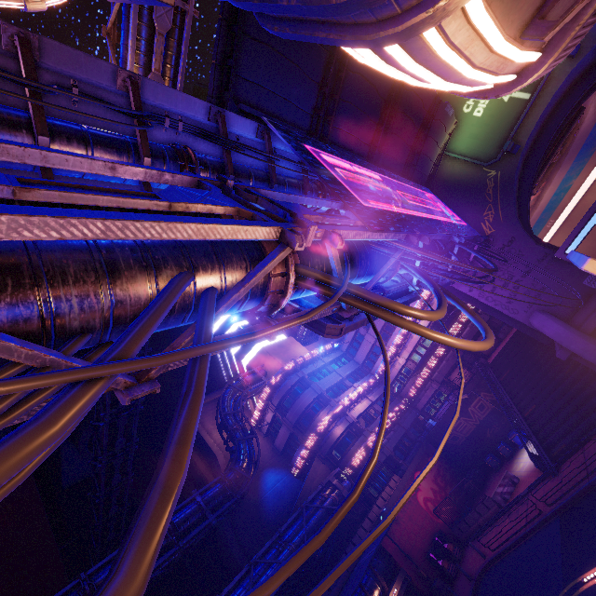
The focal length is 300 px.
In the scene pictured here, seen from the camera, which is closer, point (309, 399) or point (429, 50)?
point (429, 50)

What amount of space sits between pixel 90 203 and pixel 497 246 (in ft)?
74.4

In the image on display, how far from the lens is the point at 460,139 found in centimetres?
1956

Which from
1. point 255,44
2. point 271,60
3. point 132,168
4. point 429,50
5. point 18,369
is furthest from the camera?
point 271,60

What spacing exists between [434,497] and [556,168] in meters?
35.6

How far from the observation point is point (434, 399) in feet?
121

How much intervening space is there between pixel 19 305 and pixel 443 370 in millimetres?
39452

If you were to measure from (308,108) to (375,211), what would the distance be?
481 cm

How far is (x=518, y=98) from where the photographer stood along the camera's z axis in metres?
17.5

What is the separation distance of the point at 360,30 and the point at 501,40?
929mm

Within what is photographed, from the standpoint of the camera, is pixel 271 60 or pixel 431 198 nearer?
pixel 271 60

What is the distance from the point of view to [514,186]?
736 inches

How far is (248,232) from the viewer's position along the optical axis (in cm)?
378

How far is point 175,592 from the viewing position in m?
32.8

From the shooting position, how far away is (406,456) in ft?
104

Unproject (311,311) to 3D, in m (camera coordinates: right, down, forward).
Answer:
(0.17, 0.17, 3.71)

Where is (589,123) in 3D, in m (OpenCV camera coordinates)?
(25.09, -15.01, 25.61)

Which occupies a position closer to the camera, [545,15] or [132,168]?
[545,15]

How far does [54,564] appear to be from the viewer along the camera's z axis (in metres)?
24.5

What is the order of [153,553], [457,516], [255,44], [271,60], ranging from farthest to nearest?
[457,516], [271,60], [255,44], [153,553]

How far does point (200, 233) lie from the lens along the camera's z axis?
327 centimetres

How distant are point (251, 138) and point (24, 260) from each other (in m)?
6.95

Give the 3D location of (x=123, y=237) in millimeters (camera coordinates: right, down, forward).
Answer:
(-1582, -544, 2699)
